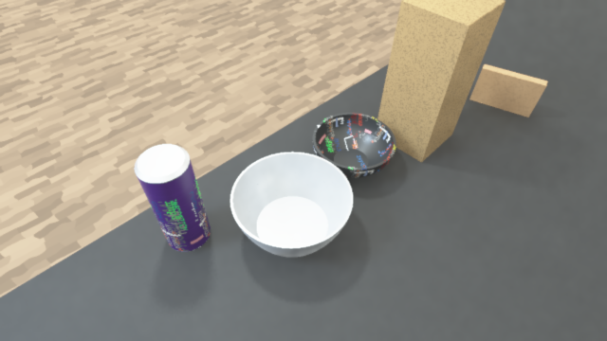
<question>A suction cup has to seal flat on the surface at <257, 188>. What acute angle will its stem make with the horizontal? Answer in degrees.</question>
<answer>24°</answer>
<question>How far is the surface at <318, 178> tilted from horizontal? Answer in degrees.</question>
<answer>68°</answer>
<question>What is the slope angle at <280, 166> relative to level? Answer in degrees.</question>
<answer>73°</answer>
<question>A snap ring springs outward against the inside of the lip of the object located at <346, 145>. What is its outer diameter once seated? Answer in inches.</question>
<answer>4 inches</answer>
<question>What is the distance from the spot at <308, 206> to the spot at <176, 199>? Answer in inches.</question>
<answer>7 inches</answer>
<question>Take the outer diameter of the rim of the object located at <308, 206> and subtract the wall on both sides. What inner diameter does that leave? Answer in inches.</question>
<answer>5 inches</answer>
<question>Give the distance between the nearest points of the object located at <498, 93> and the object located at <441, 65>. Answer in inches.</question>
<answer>4 inches</answer>
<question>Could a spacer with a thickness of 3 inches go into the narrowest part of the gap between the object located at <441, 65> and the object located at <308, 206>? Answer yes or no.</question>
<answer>Yes</answer>
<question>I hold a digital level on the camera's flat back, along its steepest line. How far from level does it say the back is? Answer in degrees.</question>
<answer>43°</answer>
